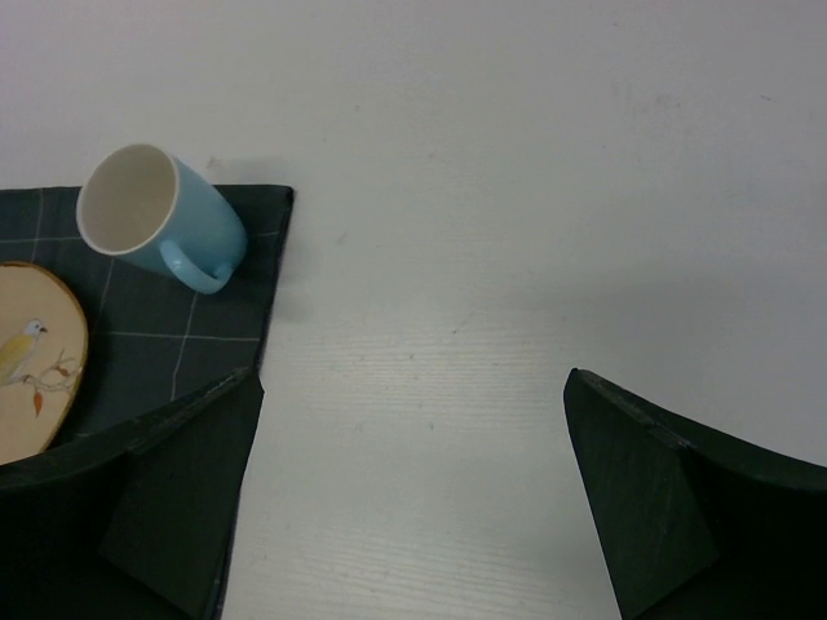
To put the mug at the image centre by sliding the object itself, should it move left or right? right
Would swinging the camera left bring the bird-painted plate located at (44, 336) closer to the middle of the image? yes
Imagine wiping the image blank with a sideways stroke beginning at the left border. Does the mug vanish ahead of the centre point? yes
